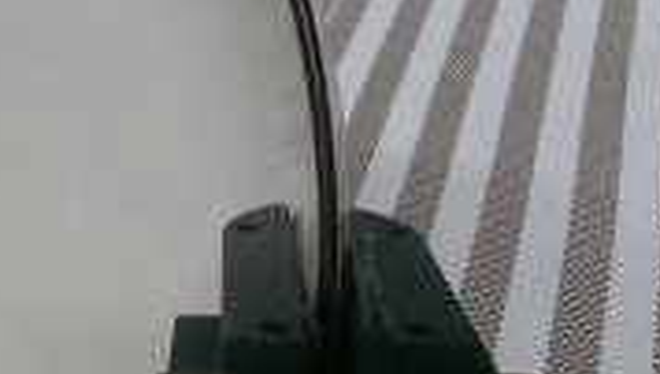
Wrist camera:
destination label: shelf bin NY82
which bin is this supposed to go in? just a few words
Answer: shelf bin NY82
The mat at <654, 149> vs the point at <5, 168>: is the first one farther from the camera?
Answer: Yes
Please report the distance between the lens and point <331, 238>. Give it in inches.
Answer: 3.7 inches
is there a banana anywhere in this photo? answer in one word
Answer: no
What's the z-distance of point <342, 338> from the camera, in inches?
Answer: 3.5 inches
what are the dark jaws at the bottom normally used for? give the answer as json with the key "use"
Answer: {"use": "gripping and holding objects"}
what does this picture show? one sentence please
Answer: a pair of dark gripper fingers sits around the thin, curved edge of something, with a pale surface on the left and brown and white stripes on the right.
